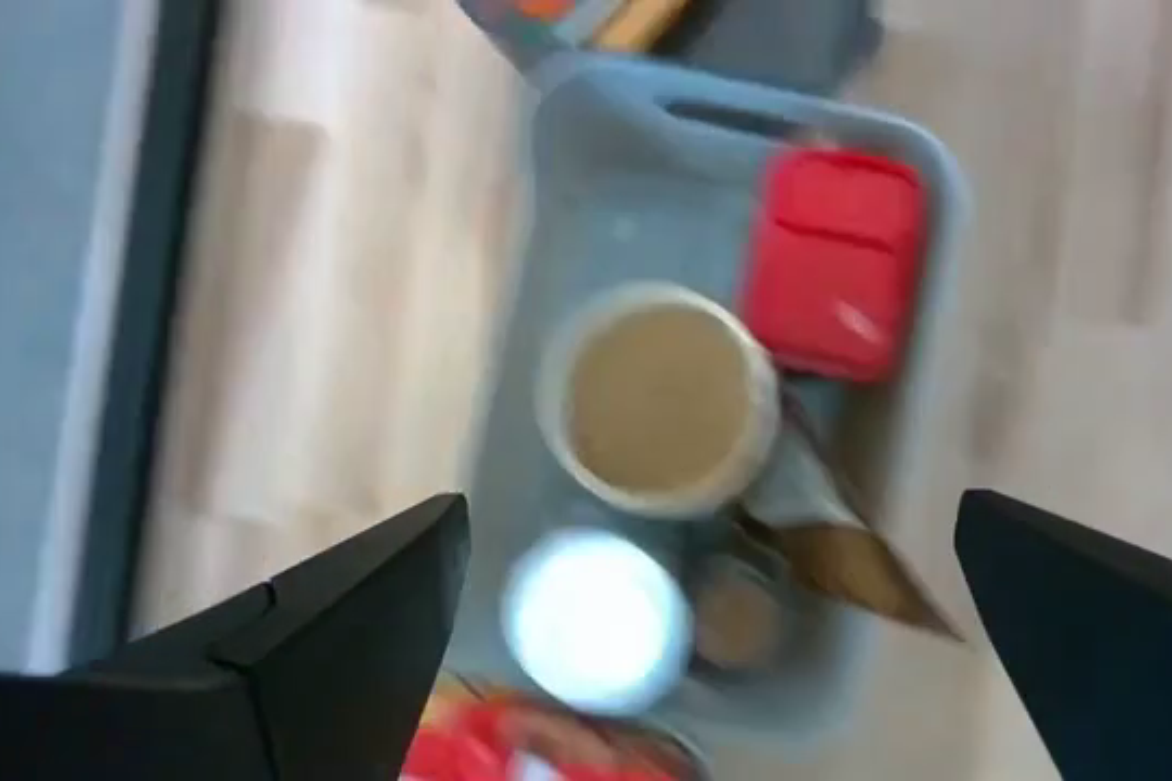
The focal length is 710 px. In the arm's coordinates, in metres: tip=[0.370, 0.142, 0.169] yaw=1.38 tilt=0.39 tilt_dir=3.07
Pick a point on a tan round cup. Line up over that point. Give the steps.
Tan round cup: at (658, 406)
Going straight down, the gripper lands at: (705, 482)
Error right in the image ≈ -0.012 m
Error up in the image ≈ 0.019 m
Image right, in the arm's axes = (cos(yaw), sin(yaw)) = (cos(1.38), sin(1.38)) = (0.190, 0.982)
Image up, in the arm's axes = (-sin(yaw), cos(yaw)) = (-0.982, 0.190)
Move = error right × image right + error up × image up = -0.012 × (0.190, 0.982) + 0.019 × (-0.982, 0.190) = (-0.021, -0.008) m
Goal = tip + move = (0.370, 0.142) + (-0.021, -0.008) = (0.349, 0.134) m
Length of the move = √((-0.021)² + (-0.008)²) = 0.022 m
Lined up before moving (within 0.02 m)? 0.022 ≥ 0.02, so no
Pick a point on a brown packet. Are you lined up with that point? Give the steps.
Brown packet: at (845, 558)
Going straight down, the gripper lands at: (705, 482)
Error right in the image ≈ 0.041 m
Error up in the image ≈ -0.025 m
Image right, in the arm's axes = (cos(yaw), sin(yaw)) = (cos(1.38), sin(1.38)) = (0.190, 0.982)
Image up, in the arm's axes = (-sin(yaw), cos(yaw)) = (-0.982, 0.190)
Move = error right × image right + error up × image up = 0.041 × (0.190, 0.982) + (-0.025) × (-0.982, 0.190) = (0.032, 0.036) m
Goal = tip + move = (0.370, 0.142) + (0.032, 0.036) = (0.402, 0.178) m
Length of the move = √(0.032² + 0.036²) = 0.048 m
Lined up (within 0.02 m)? 0.048 ≥ 0.02, so no
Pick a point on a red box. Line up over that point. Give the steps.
Red box: at (830, 257)
Going straight down, the gripper lands at: (705, 482)
Error right in the image ≈ 0.038 m
Error up in the image ≈ 0.063 m
Image right, in the arm's axes = (cos(yaw), sin(yaw)) = (cos(1.38), sin(1.38)) = (0.190, 0.982)
Image up, in the arm's axes = (-sin(yaw), cos(yaw)) = (-0.982, 0.190)
Move = error right × image right + error up × image up = 0.038 × (0.190, 0.982) + 0.063 × (-0.982, 0.190) = (-0.055, 0.049) m
Goal = tip + move = (0.370, 0.142) + (-0.055, 0.049) = (0.315, 0.191) m
Length of the move = √((-0.055)² + 0.049²) = 0.074 m
Lined up before moving (within 0.02 m)? 0.074 ≥ 0.02, so no
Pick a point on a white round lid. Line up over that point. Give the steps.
White round lid: at (589, 619)
Going straight down, the gripper lands at: (705, 482)
Error right in the image ≈ -0.029 m
Error up in the image ≈ -0.035 m
Image right, in the arm's axes = (cos(yaw), sin(yaw)) = (cos(1.38), sin(1.38)) = (0.190, 0.982)
Image up, in the arm's axes = (-sin(yaw), cos(yaw)) = (-0.982, 0.190)
Move = error right × image right + error up × image up = -0.029 × (0.190, 0.982) + (-0.035) × (-0.982, 0.190) = (0.029, -0.035) m
Goal = tip + move = (0.370, 0.142) + (0.029, -0.035) = (0.399, 0.107) m
Length of the move = √(0.029² + (-0.035)²) = 0.045 m
Lined up before moving (within 0.02 m)? 0.045 ≥ 0.02, so no
